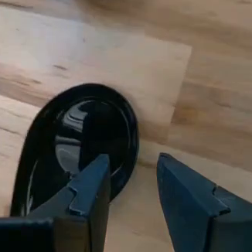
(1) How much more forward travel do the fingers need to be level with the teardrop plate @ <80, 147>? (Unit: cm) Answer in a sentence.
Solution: Moving straight along its axis, the tool tip reaches the level of the teardrop plate @ <80, 147> after 1.2 cm.
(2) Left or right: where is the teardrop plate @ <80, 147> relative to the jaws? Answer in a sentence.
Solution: To line up with the teardrop plate @ <80, 147>, the gripper must shift left.
